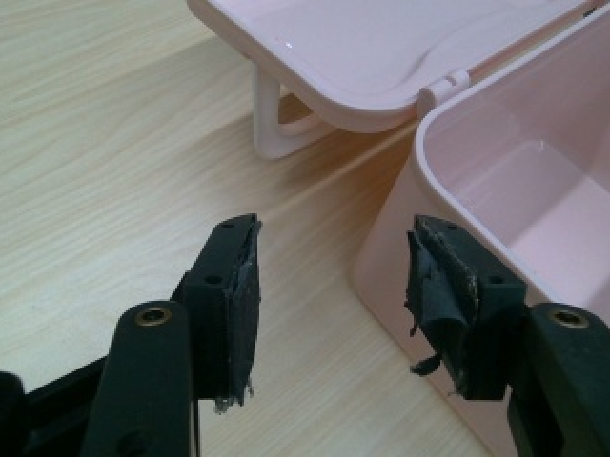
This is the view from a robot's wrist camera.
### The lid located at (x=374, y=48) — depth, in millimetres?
Approximately 210 mm.

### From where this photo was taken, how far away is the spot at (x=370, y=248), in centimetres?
Approximately 20.8 cm.

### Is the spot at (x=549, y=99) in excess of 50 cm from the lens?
No.

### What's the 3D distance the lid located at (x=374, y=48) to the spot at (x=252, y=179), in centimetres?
Approximately 11.4 cm.

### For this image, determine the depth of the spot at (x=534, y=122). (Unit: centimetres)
Approximately 29.7 cm.

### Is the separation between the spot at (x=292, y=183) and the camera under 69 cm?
Yes.

